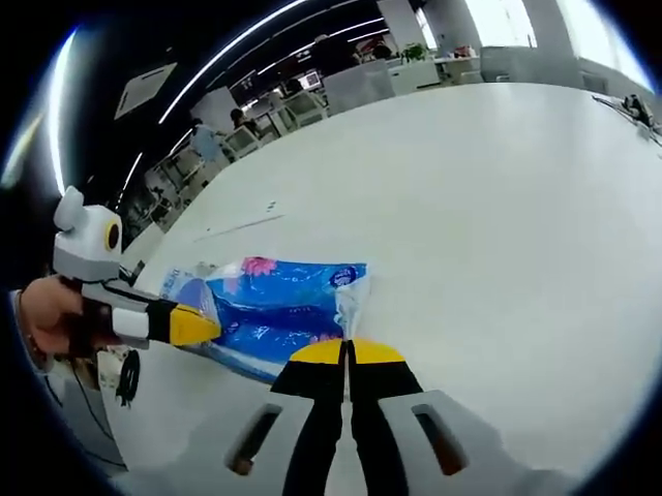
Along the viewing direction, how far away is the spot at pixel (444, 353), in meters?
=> Around 0.111 meters
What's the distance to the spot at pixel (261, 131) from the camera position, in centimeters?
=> Around 272.5 centimeters
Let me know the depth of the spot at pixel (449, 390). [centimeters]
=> Around 9.3 centimeters
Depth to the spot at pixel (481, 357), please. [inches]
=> Around 3.8 inches
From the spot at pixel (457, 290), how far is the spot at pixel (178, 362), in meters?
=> Around 0.316 meters
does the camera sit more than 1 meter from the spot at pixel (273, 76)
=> Yes
